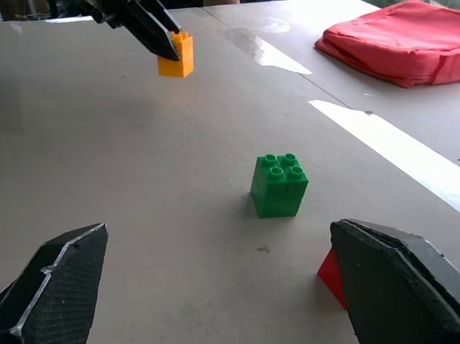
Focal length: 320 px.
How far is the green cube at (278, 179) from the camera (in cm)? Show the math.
Actual size ~ 4.5 cm
Edges: (278, 157), (280, 216)
Size in pixels = sqrt((280 - 278)**2 + (216 - 157)**2) = 59 px
Distance = focal length * actual size / size in pixels = 320 * 4.5 / 59 = 24.4 cm
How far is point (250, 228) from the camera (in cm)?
24.1
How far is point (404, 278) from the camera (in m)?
0.065
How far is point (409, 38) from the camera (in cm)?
47.4
